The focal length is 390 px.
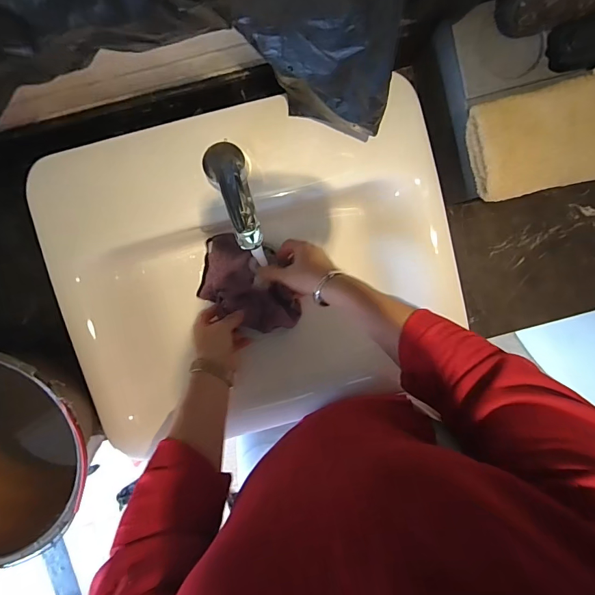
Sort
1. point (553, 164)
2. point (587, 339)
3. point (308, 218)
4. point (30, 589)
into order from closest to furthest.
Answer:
1. point (553, 164)
2. point (308, 218)
3. point (587, 339)
4. point (30, 589)

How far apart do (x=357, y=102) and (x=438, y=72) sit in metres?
0.211

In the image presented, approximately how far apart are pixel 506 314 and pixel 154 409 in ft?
1.927

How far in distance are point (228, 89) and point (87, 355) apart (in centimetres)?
41.6

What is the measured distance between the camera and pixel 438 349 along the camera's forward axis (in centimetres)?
39.6

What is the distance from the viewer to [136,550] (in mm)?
349

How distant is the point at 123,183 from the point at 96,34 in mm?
269

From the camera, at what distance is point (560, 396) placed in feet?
1.049

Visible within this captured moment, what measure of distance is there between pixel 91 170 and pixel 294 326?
36.0cm

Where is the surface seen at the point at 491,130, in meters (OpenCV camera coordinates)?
(0.226, -0.194, 0.456)

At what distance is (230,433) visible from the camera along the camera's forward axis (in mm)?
584

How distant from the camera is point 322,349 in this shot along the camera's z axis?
60.8cm

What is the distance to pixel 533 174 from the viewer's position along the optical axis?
0.475 metres

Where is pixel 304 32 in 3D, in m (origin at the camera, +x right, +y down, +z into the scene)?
(0.007, -0.243, 0.360)

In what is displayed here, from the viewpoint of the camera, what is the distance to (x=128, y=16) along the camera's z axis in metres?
0.296

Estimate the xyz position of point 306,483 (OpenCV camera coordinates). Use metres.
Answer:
(0.006, 0.140, 0.295)

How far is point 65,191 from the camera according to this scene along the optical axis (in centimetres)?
52.2

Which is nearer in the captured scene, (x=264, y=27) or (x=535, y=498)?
(x=535, y=498)

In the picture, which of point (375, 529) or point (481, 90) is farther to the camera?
point (481, 90)

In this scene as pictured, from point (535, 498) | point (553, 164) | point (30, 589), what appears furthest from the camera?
point (30, 589)

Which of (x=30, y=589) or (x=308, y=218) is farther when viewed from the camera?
(x=30, y=589)

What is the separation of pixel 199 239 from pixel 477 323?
482 millimetres

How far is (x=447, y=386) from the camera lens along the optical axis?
38.9 cm
